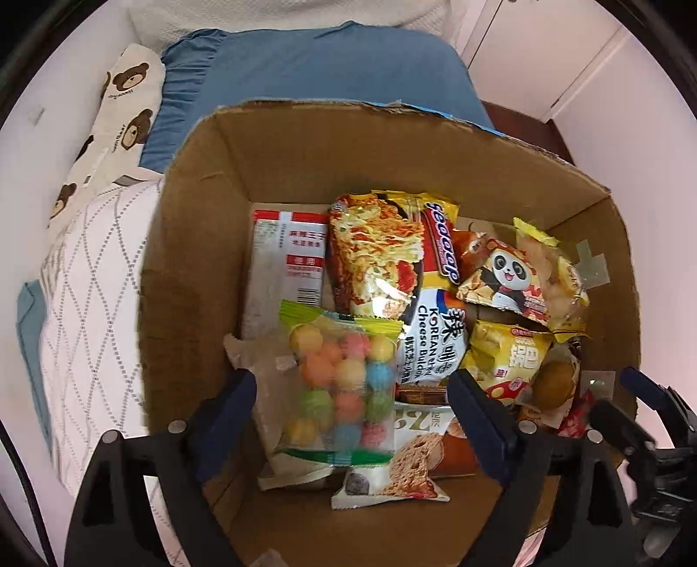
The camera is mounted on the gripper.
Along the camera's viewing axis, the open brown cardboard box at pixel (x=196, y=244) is one hundred twenty-one millimetres out.
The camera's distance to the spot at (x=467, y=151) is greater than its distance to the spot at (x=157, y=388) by fifty-four millimetres.
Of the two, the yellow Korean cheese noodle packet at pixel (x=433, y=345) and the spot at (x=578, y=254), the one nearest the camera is the yellow Korean cheese noodle packet at pixel (x=433, y=345).
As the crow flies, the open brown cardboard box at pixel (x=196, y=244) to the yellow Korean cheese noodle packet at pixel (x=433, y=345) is one hundred fifty-six millimetres.
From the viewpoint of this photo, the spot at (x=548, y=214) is two hundred two millimetres away.
